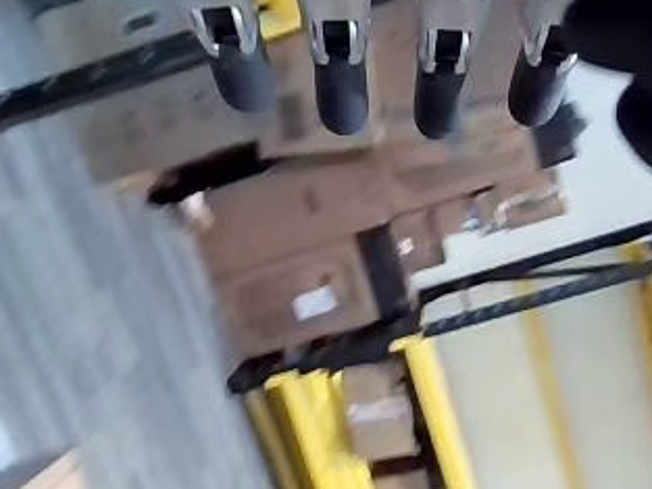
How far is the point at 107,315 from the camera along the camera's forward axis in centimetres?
115.9

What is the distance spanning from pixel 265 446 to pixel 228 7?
149.3 centimetres

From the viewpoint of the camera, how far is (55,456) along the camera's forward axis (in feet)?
1.117

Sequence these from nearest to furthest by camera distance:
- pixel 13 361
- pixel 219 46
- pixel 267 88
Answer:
pixel 219 46
pixel 267 88
pixel 13 361

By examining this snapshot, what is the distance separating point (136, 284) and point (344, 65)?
114.2 cm

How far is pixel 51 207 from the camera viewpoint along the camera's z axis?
111.3 cm

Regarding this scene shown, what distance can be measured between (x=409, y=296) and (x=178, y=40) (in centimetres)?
95.9

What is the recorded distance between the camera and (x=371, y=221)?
145.9cm

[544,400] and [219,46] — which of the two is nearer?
[219,46]

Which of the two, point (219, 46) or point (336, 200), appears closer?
point (219, 46)

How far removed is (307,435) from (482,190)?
68.8 centimetres

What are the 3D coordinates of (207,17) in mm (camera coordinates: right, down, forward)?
(-25, -48, 148)

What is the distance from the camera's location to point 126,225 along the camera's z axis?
1.296 meters

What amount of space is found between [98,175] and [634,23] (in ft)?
3.964

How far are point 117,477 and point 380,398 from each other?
0.607 meters

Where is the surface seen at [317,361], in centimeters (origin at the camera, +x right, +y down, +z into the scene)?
(-1.8, 26.0, 142.3)

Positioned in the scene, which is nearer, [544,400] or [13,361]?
[13,361]

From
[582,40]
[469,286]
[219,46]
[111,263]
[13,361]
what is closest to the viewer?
[582,40]

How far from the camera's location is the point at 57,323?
1.038 m

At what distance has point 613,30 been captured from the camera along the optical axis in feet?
0.307

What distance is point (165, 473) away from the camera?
46.20 inches

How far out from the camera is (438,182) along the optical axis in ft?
4.713

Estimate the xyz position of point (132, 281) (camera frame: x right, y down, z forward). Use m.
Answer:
(-0.360, 0.074, 1.258)
